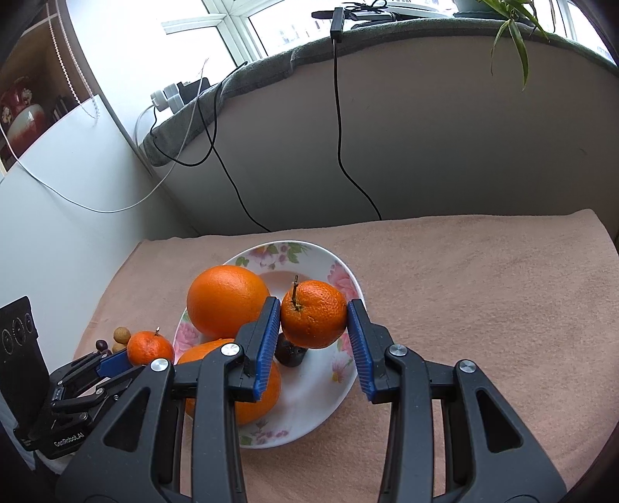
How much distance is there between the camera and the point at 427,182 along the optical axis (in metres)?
0.322

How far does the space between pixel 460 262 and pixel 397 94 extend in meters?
0.218

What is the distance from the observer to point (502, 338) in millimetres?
117

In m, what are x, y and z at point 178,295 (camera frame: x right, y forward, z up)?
(-0.179, 0.281, -0.070)

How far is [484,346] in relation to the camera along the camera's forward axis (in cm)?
12.0

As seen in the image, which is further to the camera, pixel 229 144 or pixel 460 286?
pixel 229 144

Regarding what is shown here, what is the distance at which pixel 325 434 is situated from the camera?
0.122 metres

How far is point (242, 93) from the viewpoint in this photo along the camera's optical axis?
0.293 metres

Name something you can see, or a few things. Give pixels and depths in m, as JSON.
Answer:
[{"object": "plate", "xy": [341, 279], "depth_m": 0.175}, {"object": "stemmed mandarin", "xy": [313, 313], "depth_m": 0.110}, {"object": "big oranges", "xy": [226, 300], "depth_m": 0.160}]

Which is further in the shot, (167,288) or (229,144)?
(229,144)

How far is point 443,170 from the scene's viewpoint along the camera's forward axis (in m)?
0.298

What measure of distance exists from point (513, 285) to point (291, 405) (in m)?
0.189

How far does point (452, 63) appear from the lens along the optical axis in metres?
0.187

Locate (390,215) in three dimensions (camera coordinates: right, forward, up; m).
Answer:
(0.136, 0.389, 0.050)

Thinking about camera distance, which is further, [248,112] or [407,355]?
[248,112]

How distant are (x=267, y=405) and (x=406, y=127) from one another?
1.092ft

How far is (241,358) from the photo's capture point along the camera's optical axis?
0.075 meters

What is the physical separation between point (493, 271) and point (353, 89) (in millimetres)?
261
